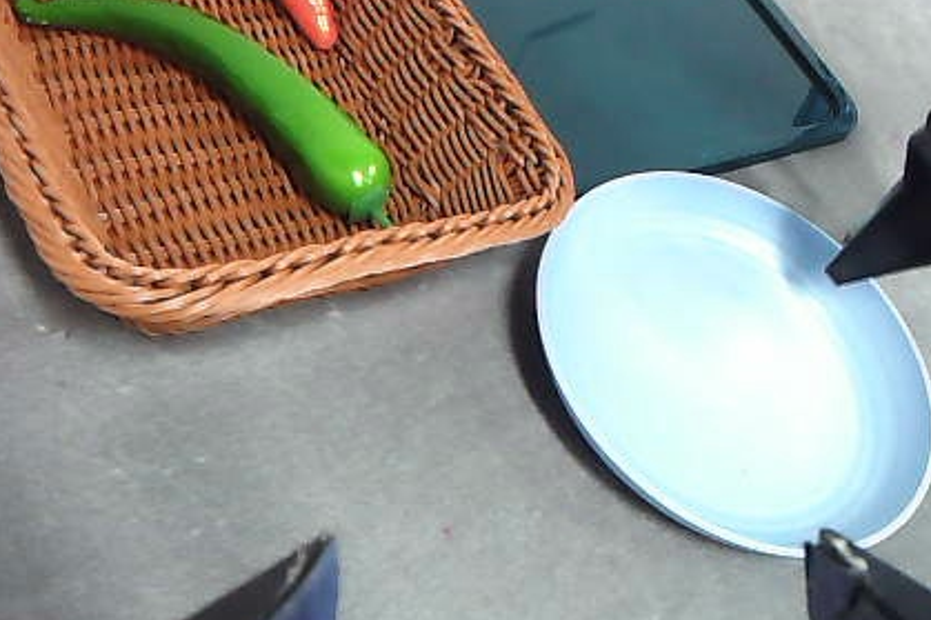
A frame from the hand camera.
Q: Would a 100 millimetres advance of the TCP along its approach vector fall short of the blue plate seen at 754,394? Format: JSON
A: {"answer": true}
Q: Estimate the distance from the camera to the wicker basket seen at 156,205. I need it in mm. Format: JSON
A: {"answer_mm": 379}
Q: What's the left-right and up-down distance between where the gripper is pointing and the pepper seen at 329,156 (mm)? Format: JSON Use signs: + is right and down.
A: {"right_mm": -94, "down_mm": -11}
